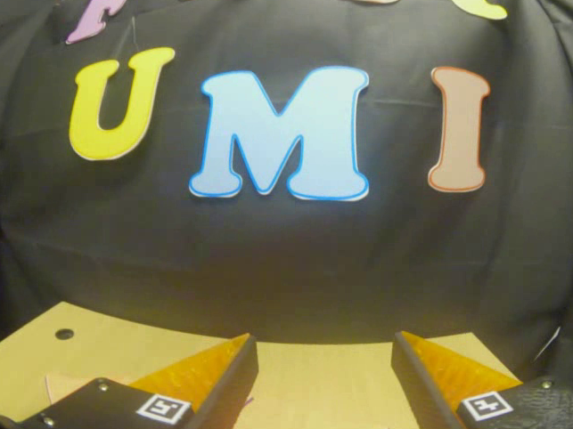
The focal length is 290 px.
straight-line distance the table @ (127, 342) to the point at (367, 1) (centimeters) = 110.8
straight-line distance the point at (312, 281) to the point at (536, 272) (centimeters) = 59.1
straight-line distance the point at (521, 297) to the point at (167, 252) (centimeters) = 89.0
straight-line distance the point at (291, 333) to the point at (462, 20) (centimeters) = 101.9
